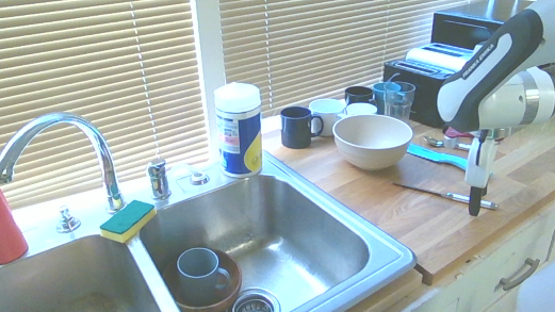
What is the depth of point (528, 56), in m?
0.54
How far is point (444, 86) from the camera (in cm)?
70.1
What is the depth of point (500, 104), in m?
0.66
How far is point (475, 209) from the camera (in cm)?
84.1
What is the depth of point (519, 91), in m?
0.66
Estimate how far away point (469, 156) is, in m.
0.76
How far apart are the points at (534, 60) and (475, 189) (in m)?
0.36
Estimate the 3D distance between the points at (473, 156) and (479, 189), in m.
0.09
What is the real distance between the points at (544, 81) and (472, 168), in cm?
19.3
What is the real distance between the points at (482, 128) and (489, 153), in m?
0.09
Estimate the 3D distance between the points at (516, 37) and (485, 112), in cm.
15.6
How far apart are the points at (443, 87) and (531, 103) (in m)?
0.13
